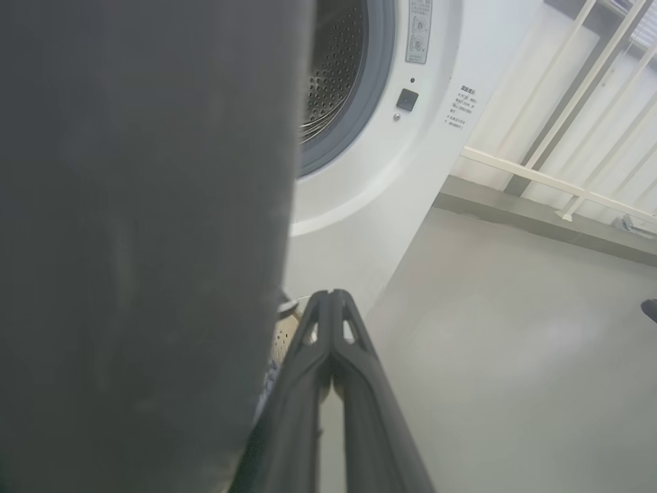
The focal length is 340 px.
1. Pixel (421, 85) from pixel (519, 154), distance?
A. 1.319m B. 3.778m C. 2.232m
A
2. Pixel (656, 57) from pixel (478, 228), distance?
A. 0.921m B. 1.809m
A
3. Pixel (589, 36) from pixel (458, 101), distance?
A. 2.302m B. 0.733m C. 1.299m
C
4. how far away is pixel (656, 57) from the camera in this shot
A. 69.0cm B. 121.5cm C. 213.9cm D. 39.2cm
B
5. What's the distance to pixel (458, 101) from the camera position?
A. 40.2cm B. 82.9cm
A
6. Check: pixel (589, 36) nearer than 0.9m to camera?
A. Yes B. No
B
